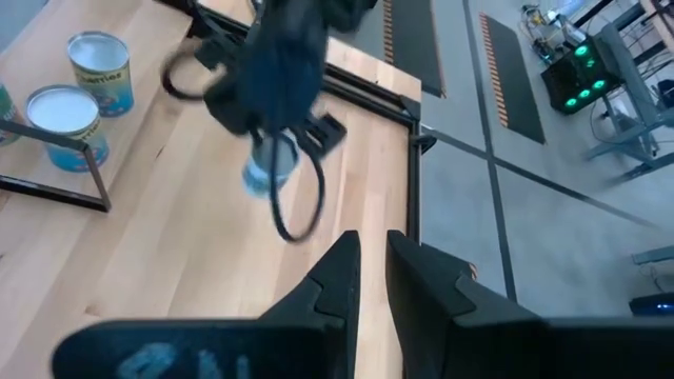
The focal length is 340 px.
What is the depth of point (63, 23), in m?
0.55
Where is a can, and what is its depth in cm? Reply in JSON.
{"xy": [97, 51], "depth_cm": 44.1}
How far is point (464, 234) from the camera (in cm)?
197.8
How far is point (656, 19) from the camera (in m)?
2.91
